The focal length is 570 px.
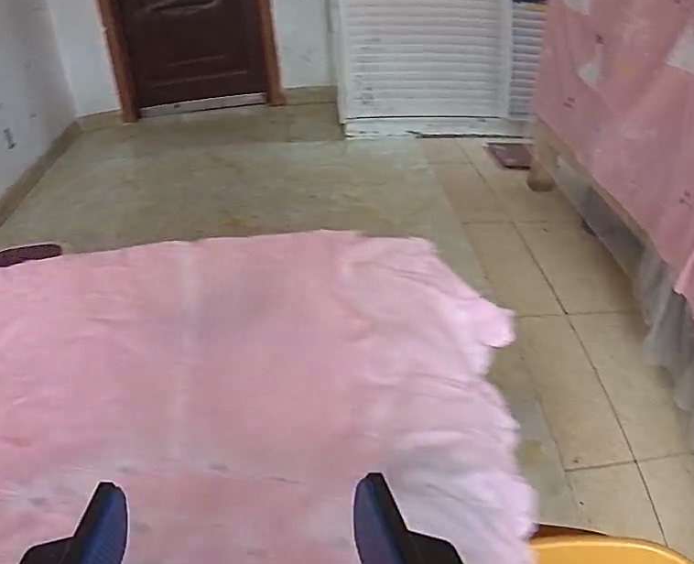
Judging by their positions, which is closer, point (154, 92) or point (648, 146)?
point (648, 146)

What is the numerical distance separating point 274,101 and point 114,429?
116.74 inches

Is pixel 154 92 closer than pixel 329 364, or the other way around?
pixel 329 364

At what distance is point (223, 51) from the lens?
9.225 feet

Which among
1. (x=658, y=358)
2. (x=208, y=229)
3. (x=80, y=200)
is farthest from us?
(x=80, y=200)

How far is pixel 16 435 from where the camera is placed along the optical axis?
19.9 cm

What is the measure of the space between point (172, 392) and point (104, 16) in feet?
9.866

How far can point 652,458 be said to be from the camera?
1.090m

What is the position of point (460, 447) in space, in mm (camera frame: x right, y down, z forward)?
(45, 61, 205)

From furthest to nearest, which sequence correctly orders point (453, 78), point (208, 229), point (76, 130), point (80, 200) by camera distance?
point (76, 130) → point (453, 78) → point (80, 200) → point (208, 229)

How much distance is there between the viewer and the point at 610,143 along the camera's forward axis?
150.3cm

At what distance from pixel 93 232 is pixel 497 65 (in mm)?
1876

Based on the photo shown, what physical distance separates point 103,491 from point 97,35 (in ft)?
10.345

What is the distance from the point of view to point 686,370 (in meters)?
1.153

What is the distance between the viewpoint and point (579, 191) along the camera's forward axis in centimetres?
183.3

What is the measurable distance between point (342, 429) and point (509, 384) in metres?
1.157

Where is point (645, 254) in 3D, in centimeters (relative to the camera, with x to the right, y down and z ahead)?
(79.4, -9.3, 134.1)

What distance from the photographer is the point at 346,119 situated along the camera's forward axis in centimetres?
250.9

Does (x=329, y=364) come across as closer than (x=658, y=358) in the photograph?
Yes

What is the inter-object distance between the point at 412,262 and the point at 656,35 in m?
1.417

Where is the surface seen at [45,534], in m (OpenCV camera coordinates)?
(-0.103, 0.087, 0.161)

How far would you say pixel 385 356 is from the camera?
24.3 cm

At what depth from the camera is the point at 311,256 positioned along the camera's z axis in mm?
297
